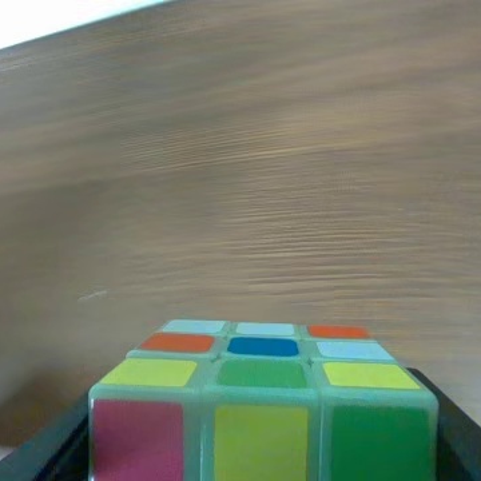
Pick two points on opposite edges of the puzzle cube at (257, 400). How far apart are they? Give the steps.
Real span ≈ 5.6 cm
Edge pixels: (88, 400), (436, 400)
Apparent span = 436 − 88 = 348 px
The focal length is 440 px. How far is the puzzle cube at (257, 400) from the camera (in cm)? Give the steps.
Distance = focal length × real span / apparent span = 440 × 5.6 / 348 = 7.1 cm
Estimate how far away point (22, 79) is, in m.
0.418
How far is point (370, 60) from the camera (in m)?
0.303
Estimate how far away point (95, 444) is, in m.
0.069
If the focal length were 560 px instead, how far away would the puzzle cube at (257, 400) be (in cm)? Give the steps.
Distance = focal length × real span / apparent span = 560 × 5.6 / 348 = 9.0 cm
